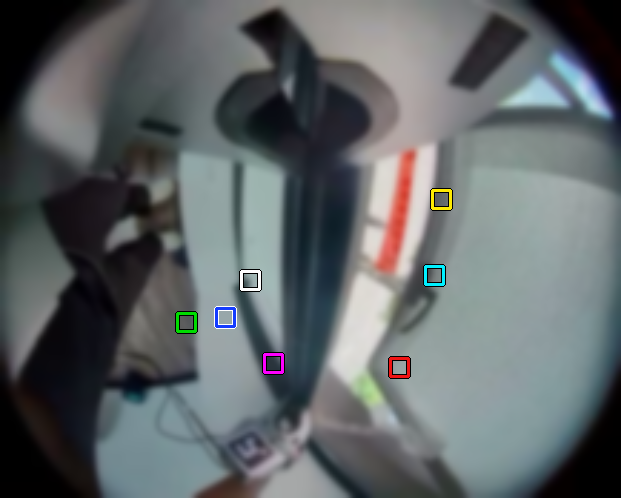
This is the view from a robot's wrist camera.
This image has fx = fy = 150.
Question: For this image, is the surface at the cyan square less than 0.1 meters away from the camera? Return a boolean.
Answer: false

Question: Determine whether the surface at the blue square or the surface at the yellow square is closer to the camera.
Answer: surface at the yellow square

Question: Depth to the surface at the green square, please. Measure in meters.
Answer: 0.868

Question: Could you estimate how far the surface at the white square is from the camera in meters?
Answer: 0.943

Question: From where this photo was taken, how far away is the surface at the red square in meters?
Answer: 0.345

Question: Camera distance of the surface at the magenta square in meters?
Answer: 0.492

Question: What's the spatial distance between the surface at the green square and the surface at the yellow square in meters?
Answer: 1.552

